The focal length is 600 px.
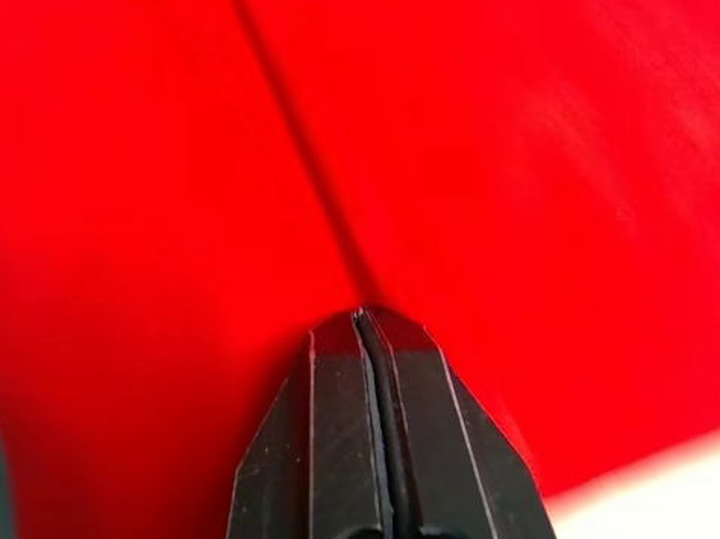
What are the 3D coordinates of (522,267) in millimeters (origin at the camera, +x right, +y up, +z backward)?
(27, 0, -100)

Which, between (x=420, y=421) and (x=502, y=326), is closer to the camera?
(x=420, y=421)

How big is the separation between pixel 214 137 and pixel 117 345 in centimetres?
3.8

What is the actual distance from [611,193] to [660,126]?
18mm

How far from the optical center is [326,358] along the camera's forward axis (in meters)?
0.08

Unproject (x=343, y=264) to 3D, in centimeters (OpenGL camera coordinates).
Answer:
(-0.3, 0.1, -9.8)

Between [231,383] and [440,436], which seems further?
[231,383]

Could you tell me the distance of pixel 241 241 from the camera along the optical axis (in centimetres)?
9.6

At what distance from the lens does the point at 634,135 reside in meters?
0.11

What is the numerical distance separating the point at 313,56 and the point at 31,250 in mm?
58

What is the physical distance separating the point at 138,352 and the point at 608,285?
0.08 meters

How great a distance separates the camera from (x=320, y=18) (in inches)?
4.22

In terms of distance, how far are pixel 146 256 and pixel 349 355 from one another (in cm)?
3.9

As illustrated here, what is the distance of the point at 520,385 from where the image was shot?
0.320 ft

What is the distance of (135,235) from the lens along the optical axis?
95 mm

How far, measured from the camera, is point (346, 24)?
108 millimetres

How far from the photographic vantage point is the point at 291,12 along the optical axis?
106 millimetres

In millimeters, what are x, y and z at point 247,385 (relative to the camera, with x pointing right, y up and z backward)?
(-17, -18, -91)

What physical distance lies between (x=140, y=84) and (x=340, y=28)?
3.7 centimetres

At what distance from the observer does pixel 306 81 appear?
0.340 feet

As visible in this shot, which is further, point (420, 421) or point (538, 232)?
point (538, 232)
